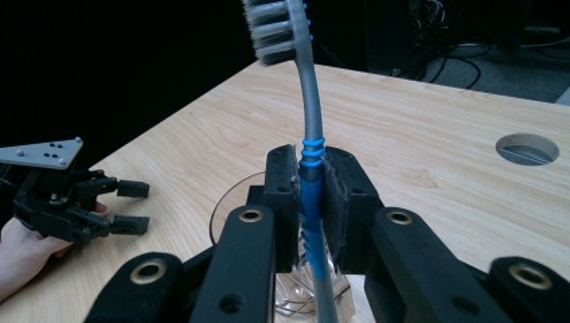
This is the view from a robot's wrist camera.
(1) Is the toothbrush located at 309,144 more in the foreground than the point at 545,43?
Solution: yes
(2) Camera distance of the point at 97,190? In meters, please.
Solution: 0.376 m
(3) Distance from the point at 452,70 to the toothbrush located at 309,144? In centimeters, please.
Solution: 181.9 cm
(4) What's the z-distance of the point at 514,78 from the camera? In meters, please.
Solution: 1.400 m
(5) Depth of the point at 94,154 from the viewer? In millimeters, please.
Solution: 767 mm
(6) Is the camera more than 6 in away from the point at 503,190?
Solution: yes
